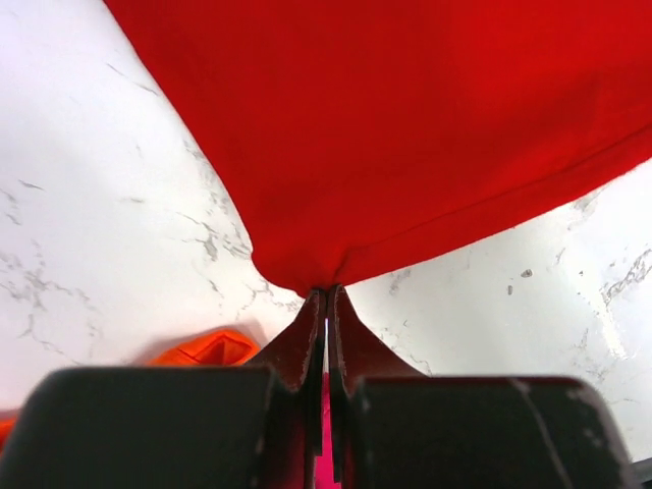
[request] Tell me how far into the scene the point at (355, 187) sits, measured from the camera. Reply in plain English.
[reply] In camera coordinates, the point at (355, 187) has a depth of 6.9 inches.
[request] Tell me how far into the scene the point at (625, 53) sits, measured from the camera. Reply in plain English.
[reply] In camera coordinates, the point at (625, 53) has a depth of 5.9 inches.
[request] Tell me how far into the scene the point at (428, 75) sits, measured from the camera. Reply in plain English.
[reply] In camera coordinates, the point at (428, 75) has a depth of 6.1 inches.
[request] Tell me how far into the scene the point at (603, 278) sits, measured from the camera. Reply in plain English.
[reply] In camera coordinates, the point at (603, 278) has a depth of 7.9 inches.
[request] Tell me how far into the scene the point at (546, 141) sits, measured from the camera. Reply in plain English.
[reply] In camera coordinates, the point at (546, 141) has a depth of 6.4 inches.
